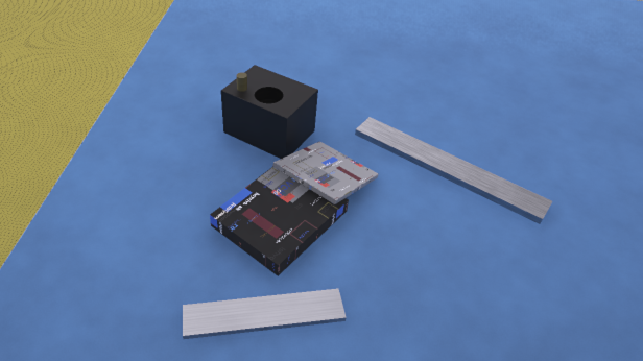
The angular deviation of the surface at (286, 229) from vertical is 90°.
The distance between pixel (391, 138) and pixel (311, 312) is 0.23 m.
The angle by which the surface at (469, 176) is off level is 1°.
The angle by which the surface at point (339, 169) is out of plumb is 75°.
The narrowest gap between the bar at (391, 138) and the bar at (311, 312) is 0.18 m.
